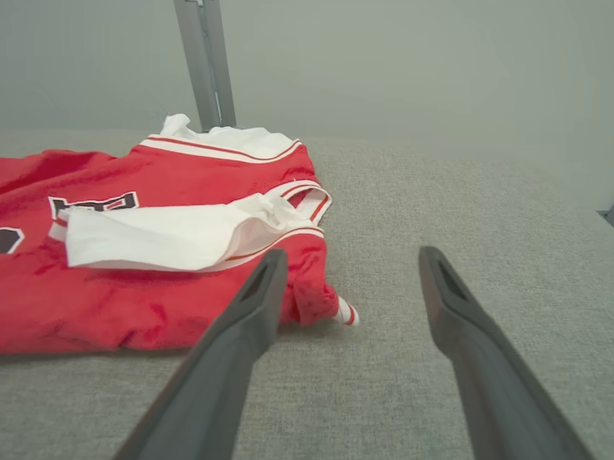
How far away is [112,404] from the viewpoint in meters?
0.161

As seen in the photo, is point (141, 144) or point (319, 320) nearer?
point (319, 320)

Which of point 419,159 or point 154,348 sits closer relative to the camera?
point 154,348

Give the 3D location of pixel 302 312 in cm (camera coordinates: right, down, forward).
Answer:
(-0.2, 4.1, 16.5)

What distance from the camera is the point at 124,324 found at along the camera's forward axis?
0.552 ft

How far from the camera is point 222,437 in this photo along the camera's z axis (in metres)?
0.066

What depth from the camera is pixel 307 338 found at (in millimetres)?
184

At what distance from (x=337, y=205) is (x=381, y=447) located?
179 mm

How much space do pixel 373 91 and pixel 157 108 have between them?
1.443 ft

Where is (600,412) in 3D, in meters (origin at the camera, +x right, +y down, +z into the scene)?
(0.153, 0.096, 0.152)

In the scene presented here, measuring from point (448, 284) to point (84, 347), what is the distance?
17.6 cm

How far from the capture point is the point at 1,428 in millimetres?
154

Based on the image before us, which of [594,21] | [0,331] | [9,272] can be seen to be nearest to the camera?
[0,331]

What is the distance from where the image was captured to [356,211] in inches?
10.76

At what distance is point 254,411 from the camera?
15.8 cm

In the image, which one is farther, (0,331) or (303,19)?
(303,19)

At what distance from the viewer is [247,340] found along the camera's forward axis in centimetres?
8.0

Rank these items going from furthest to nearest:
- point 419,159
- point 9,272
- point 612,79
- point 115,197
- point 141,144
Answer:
point 612,79 → point 419,159 → point 141,144 → point 115,197 → point 9,272

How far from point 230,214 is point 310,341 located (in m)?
0.088

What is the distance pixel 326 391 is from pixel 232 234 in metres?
0.099

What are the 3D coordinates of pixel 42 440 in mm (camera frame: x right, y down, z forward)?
(-117, 93, 151)

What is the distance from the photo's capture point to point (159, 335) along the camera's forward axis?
0.169 meters

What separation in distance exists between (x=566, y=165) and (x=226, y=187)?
0.807m
